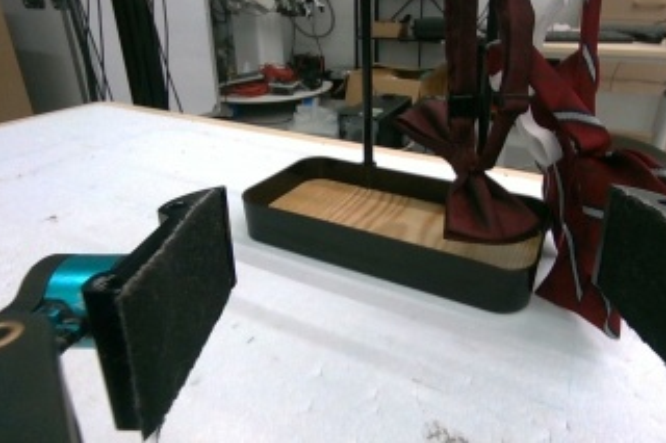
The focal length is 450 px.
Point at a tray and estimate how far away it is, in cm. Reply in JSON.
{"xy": [348, 213], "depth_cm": 33.0}
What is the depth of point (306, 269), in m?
0.28
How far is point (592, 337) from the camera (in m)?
0.23
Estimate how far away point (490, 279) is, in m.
0.24
